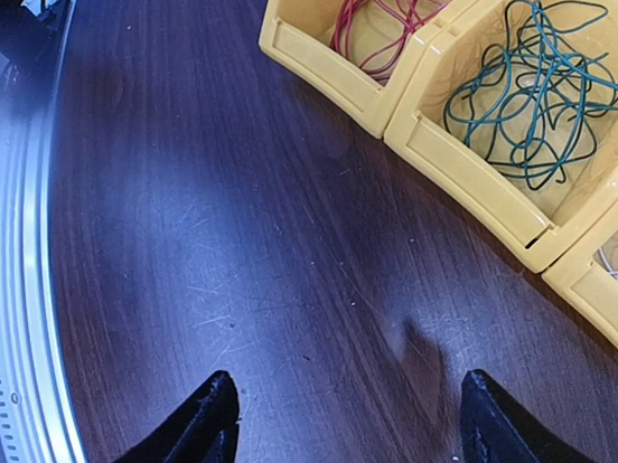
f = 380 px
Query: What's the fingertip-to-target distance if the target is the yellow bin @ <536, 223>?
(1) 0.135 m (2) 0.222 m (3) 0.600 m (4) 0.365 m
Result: (1)
